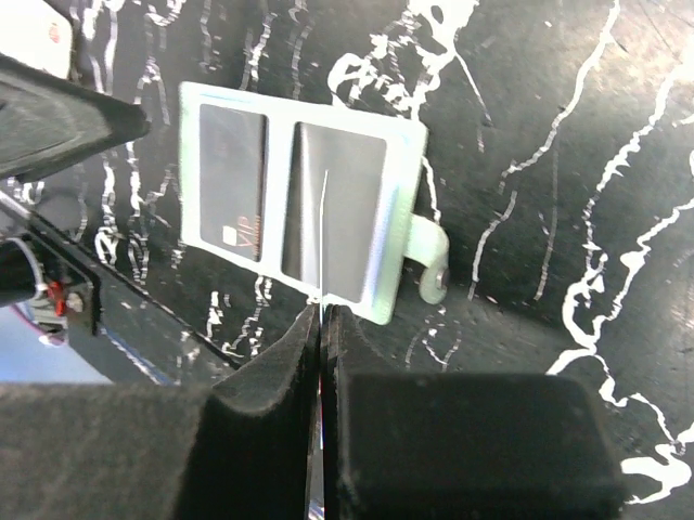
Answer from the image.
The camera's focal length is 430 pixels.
I want to know how far the surface at (361, 259) is from the camera. (in mm)
223
Figure out whether the surface at (420, 307) or the surface at (259, 280) is nearer the camera.
surface at (420, 307)
The surface at (255, 189) or the surface at (343, 83), which one's closer?
surface at (343, 83)
What's the distance from my viewpoint to the surface at (586, 313) (mm)?
176
The surface at (508, 311) — depth (mm)?
193
What's the straight distance from the surface at (508, 311) over to the surface at (343, 83) (mm)?
133
